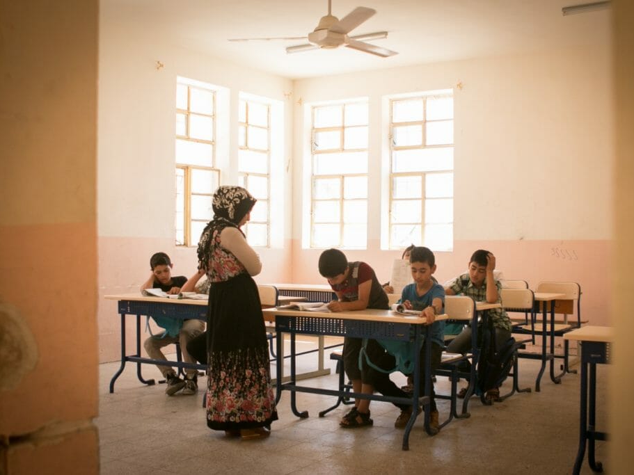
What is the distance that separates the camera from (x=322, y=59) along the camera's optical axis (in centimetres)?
934

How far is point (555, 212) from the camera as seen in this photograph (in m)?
8.59

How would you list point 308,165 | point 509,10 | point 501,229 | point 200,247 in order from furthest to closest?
point 308,165
point 501,229
point 509,10
point 200,247

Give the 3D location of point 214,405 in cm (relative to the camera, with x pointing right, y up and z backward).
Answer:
(-60, -99, -429)

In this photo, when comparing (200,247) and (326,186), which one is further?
(326,186)

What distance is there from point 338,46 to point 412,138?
11.7 feet

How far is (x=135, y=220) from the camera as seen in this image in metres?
8.06

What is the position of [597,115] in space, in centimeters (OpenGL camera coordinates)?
(322, 141, -830)

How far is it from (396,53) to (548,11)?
1739mm

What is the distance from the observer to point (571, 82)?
27.8 ft

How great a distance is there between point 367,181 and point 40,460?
329 inches

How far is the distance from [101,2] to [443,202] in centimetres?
482

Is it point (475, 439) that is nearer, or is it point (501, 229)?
point (475, 439)

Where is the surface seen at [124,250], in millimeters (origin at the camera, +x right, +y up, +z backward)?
(-2086, -143, -7926)

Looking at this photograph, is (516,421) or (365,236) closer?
(516,421)

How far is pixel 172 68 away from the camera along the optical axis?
8562mm

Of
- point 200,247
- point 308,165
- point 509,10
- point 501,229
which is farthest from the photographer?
point 308,165

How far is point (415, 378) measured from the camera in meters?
4.33

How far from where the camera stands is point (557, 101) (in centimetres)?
855

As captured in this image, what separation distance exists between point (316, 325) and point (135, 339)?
4.07 m

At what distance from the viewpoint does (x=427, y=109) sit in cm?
967

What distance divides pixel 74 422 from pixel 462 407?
148 inches

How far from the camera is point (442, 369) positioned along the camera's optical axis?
5.13 m
